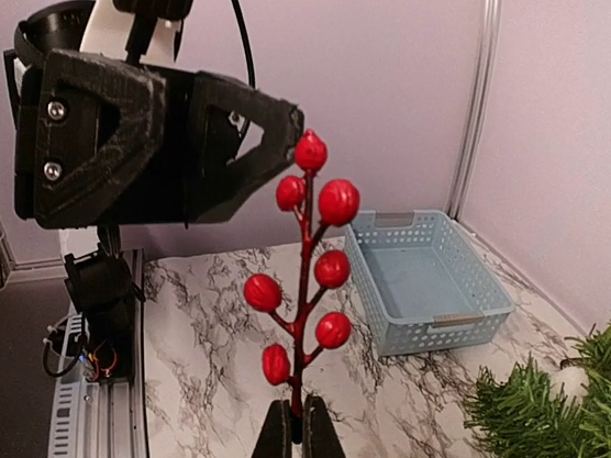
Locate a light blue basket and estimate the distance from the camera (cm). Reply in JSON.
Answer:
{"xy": [428, 281], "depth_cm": 66.3}

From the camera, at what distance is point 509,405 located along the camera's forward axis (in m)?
0.19

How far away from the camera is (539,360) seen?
0.50 m

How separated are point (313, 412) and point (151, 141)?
0.07 meters

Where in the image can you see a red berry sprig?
(307, 276)

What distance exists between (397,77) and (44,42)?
66.4 cm

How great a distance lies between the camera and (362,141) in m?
0.75

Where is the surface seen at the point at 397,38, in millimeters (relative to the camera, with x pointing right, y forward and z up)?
(181, 661, 369)

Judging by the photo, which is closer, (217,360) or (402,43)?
(217,360)

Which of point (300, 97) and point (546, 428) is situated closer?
point (546, 428)

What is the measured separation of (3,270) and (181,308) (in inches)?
15.50

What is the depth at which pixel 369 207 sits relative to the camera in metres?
0.84

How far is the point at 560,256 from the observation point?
62.5cm

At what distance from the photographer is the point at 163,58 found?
6.12 inches

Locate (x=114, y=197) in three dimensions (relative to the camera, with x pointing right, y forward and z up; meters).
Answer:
(-0.054, 0.097, 0.009)

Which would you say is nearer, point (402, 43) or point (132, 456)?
point (132, 456)

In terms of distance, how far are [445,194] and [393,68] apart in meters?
0.36

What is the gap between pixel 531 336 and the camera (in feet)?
1.79

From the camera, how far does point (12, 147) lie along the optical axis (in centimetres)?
50.8
